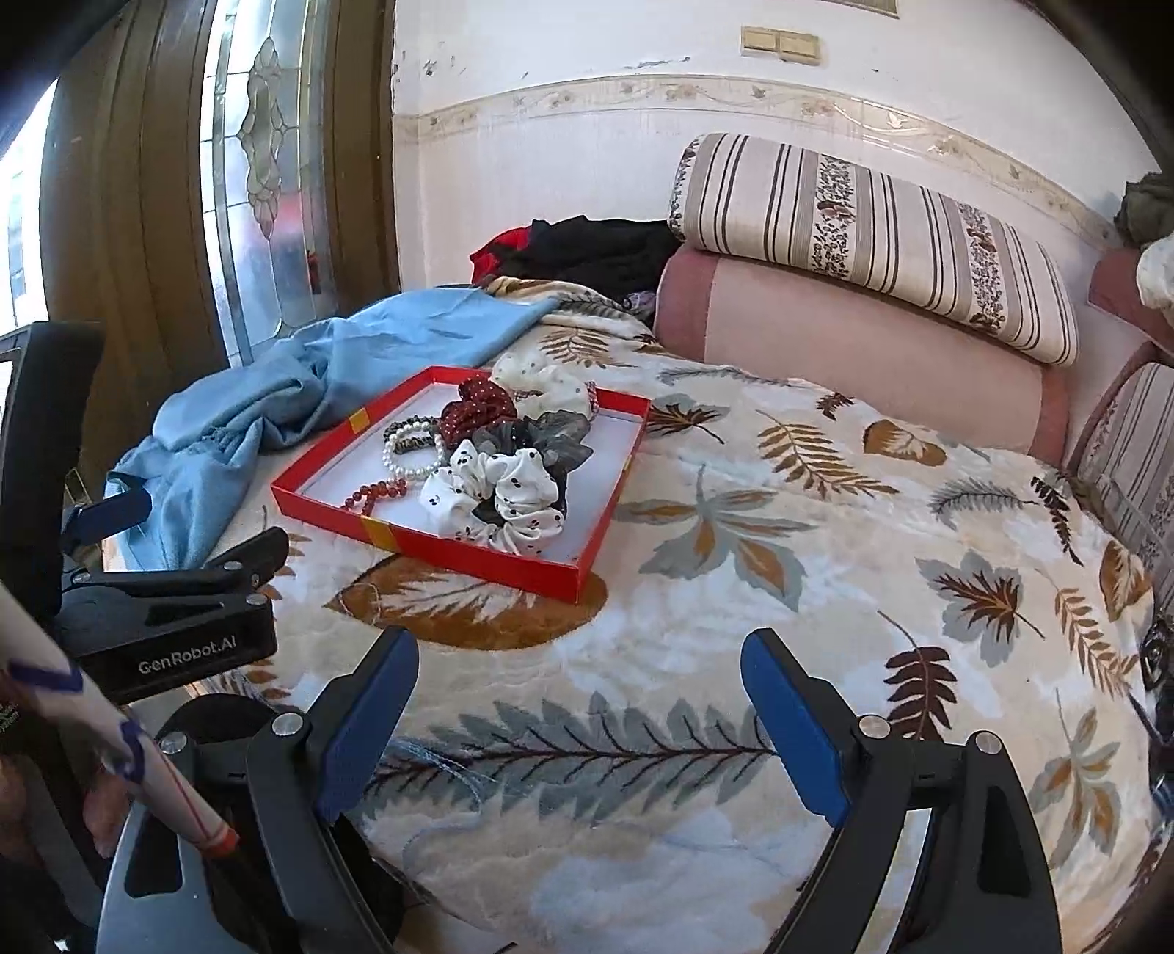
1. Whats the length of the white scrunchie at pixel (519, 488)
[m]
Best guess, 0.082m.
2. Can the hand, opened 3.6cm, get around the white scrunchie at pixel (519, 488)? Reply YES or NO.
NO
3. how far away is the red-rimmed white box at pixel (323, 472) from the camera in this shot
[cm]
Close to 36.2cm.
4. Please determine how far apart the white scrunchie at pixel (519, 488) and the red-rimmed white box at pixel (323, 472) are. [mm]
Straight line: 219mm.
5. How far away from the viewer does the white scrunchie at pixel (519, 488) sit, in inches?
Close to 10.5in.
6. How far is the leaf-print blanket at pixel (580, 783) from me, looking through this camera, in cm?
I'd estimate 18.3cm.
